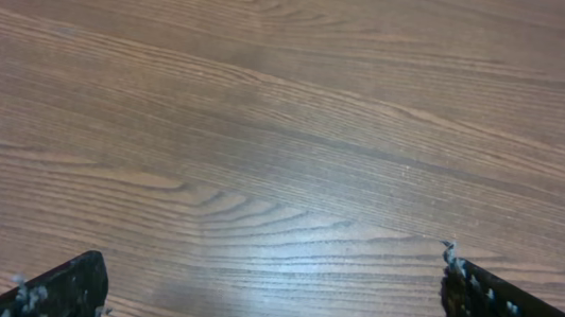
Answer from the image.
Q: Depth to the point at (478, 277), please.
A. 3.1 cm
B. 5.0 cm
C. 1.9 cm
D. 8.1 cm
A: D
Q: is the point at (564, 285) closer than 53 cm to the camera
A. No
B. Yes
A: B
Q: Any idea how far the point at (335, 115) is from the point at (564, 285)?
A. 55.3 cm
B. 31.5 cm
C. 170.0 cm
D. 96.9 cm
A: B
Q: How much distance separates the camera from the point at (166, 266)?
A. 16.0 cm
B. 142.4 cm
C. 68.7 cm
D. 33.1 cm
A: D
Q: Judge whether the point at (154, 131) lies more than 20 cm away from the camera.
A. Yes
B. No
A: A
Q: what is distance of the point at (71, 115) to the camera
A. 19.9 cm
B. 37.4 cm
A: B
